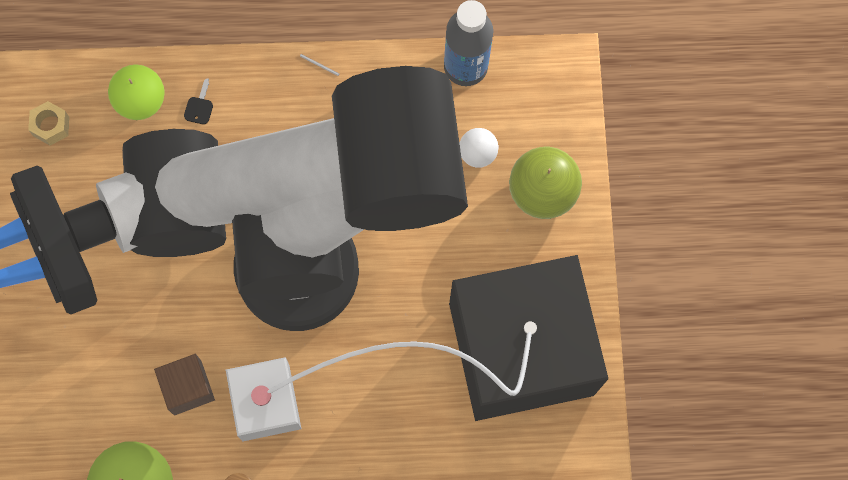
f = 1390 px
Please tell me whether the bottle @ (468, 44) or the spot at (800, 315) is farther from the camera. Tell me briefly.
The spot at (800, 315) is the more distant one.

the camera and the ball @ (478, 147) less than 3.6 m apart?
yes

how far away is the spot at (315, 306) from the camera in this shot
Use m. Tell me briefly.
Roughly 1.44 m from the viewpoint.

What distance is there between the nut @ (44, 113) and the ball @ (478, 147) in m? Tell me briefly.
Just about 0.48 m.

How far from the camera would you say the nut @ (44, 113) is in m? Tell me briefly.
Maybe 1.51 m.

I'd like to know which is nearer the camera: the block @ (184, 384) or the spot at (635, 343). Tell me briefly.
That's the block @ (184, 384).

I want to know how far the spot at (434, 463) is from the camera. Use m. Tell me briefly.
Roughly 1.43 m.

Please compute the straight-line distance between the bottle @ (468, 44) and the block @ (184, 384). Use m. Tell me briefly.
approx 0.46 m

